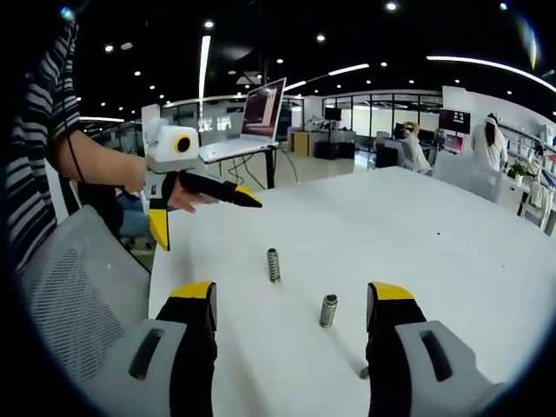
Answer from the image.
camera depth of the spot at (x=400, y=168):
975 mm.
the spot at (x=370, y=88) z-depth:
4389 mm.
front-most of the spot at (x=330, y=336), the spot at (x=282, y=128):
The spot at (x=330, y=336).
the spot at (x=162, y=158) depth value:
201 mm.
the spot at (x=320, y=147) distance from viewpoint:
4877 mm.
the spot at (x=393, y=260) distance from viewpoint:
281 mm.
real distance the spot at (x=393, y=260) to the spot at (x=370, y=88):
6024 mm.
